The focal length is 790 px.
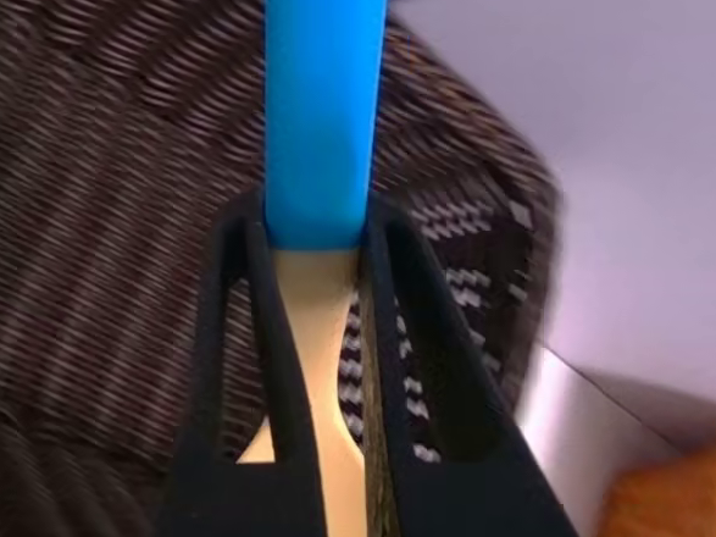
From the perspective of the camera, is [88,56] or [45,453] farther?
[88,56]

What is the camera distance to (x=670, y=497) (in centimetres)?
46.5

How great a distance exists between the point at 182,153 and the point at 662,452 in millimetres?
402

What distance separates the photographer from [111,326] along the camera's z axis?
11.58 inches

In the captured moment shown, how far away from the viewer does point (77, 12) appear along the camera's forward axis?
26.7 cm

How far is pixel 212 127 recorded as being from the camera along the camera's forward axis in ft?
1.052

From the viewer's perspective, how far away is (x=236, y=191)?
0.336m

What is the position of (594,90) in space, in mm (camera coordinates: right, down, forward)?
(77, -59, 272)

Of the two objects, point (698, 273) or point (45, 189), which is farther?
point (698, 273)

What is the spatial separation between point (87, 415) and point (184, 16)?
15.0 centimetres

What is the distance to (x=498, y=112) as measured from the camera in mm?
298

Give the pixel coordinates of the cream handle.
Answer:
(325, 386)

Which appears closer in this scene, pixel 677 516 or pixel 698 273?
pixel 698 273

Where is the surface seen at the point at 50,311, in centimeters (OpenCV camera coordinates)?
(-11.4, 1.6, 27.8)

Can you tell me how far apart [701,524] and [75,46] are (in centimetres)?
38.6

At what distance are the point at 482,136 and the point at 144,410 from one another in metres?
0.166

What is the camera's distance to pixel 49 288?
27.9 centimetres

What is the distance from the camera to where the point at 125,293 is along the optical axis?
0.980 ft
